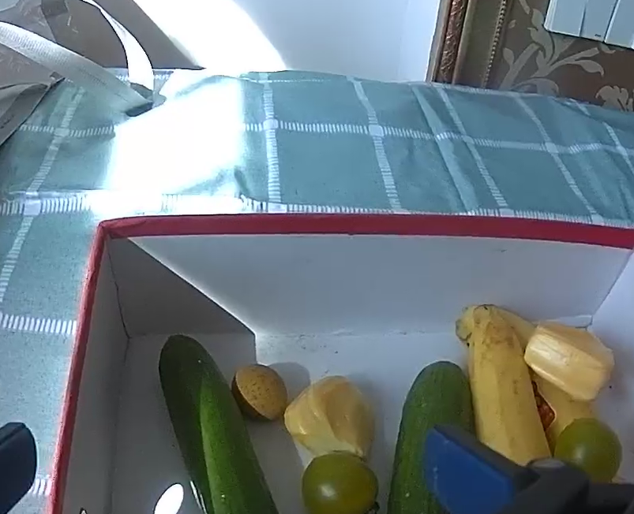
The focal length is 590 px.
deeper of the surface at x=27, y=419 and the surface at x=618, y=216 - The surface at x=618, y=216
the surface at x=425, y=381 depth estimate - 12 inches
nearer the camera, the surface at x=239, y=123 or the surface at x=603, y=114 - The surface at x=239, y=123
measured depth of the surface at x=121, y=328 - 12 inches
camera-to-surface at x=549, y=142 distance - 21 inches
